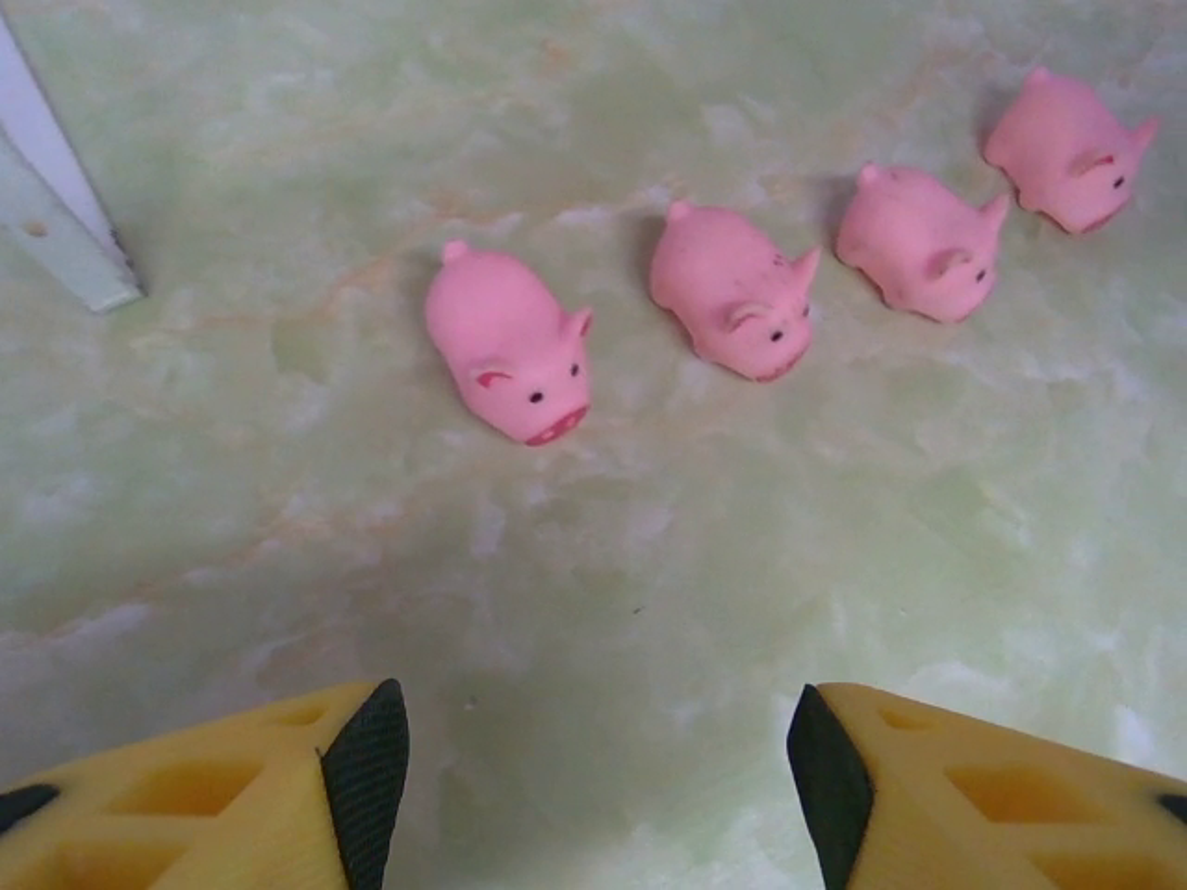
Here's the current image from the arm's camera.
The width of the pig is five centimetres.
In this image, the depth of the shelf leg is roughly fourteen centimetres.
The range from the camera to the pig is sixteen centimetres.
